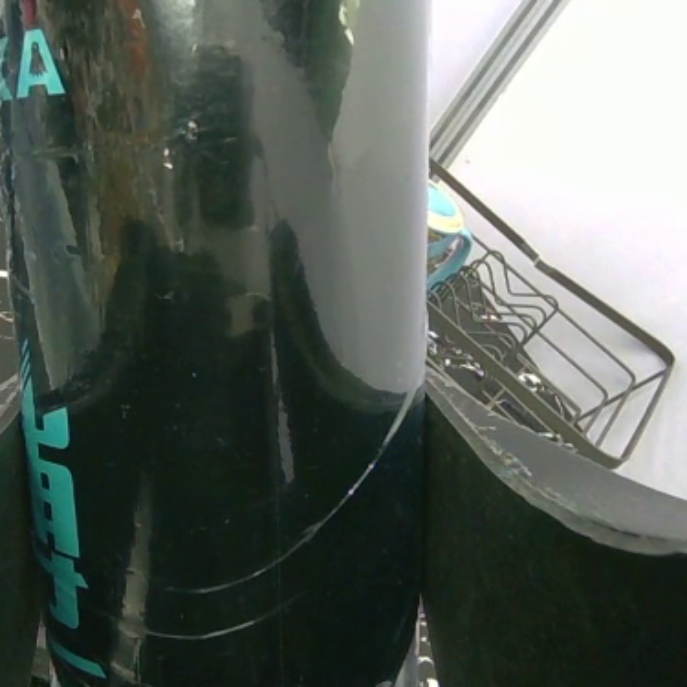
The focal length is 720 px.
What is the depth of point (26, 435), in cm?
10.5
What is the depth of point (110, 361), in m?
0.088
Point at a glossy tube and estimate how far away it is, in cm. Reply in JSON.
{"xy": [209, 4], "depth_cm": 7.9}
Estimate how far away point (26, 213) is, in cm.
9.2
